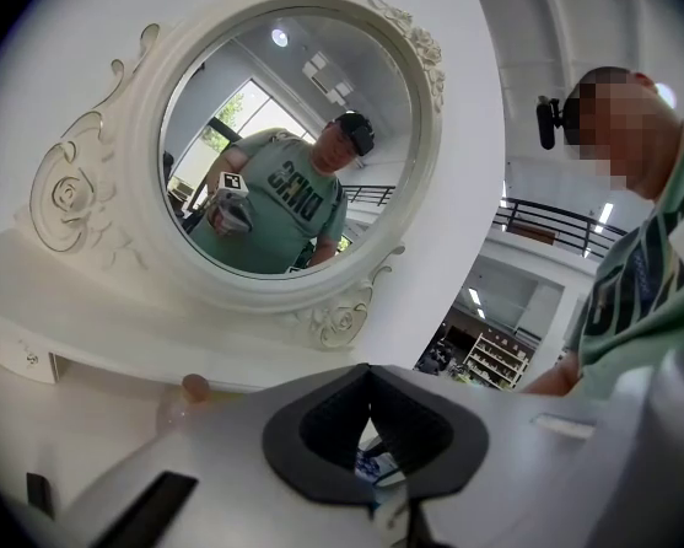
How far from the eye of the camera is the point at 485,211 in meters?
0.795

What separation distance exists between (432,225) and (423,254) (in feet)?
0.313

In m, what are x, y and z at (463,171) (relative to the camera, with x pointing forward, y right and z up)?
(0.512, 0.413, 0.361)

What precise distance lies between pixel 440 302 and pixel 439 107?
0.766 m

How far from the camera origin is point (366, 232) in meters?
0.408

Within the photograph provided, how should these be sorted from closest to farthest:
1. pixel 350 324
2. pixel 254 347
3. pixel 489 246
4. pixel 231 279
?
pixel 231 279 < pixel 254 347 < pixel 350 324 < pixel 489 246

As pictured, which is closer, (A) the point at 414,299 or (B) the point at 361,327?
(B) the point at 361,327

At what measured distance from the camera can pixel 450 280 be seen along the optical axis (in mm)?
776

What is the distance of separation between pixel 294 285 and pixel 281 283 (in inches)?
0.87

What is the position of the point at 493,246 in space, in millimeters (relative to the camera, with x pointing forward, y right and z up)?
(2331, 2341, 439)

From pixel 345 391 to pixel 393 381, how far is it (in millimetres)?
24

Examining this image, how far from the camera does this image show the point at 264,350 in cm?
34.0

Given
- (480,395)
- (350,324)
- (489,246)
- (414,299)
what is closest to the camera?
(480,395)

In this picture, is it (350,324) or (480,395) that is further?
(350,324)

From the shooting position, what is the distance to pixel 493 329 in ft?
15.834

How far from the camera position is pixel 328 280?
360mm

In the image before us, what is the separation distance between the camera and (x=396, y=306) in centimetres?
54.9

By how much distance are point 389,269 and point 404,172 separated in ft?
0.817

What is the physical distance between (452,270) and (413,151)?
0.564 metres

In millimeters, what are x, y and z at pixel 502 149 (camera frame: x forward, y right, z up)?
(715, 908, 735)

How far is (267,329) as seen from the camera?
0.337 meters

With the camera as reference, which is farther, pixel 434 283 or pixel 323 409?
pixel 434 283

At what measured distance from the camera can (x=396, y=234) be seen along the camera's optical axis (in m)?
0.410
